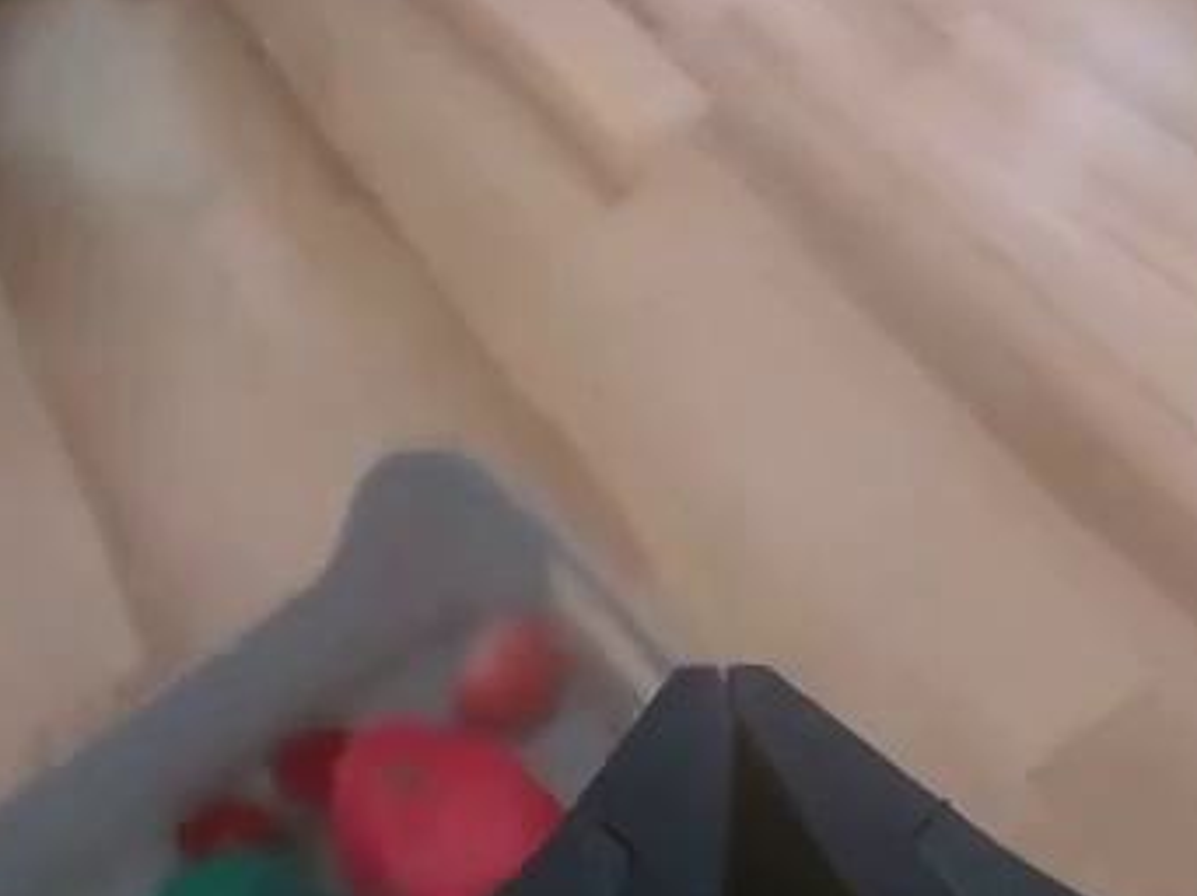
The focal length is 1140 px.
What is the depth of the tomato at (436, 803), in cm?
25.5
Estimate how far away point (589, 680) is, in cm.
29.4
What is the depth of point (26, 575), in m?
0.356
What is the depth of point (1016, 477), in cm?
34.0
